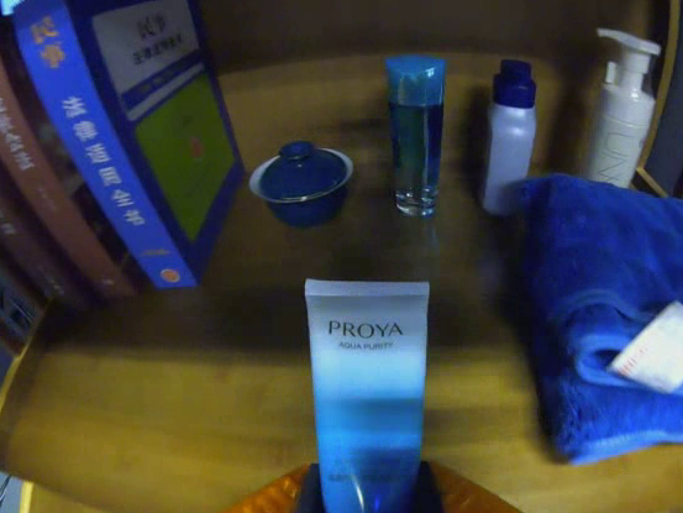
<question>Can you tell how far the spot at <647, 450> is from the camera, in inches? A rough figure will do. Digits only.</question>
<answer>6</answer>
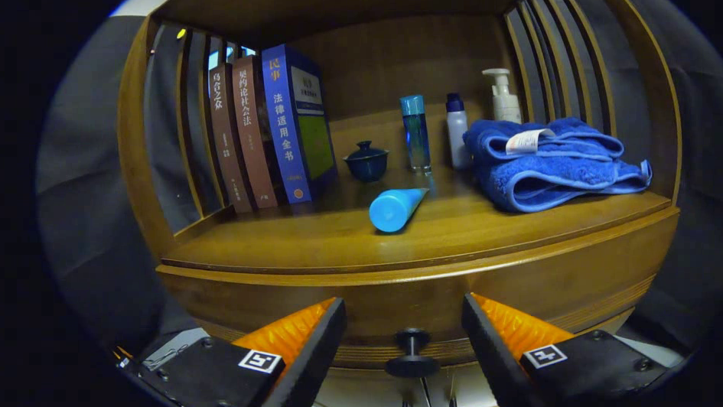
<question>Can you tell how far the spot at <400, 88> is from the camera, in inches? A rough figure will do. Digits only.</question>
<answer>17</answer>
